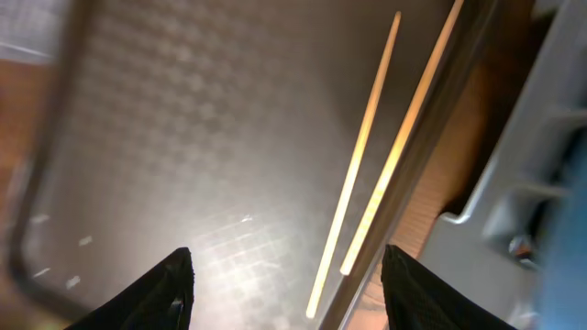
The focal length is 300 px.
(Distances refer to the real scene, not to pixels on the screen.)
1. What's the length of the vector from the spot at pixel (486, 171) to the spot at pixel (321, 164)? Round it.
11 cm
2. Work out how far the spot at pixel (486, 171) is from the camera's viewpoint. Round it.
18 cm
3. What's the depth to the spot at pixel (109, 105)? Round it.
25 cm
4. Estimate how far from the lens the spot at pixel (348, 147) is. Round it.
23 cm
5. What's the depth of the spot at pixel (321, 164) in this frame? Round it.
23 cm
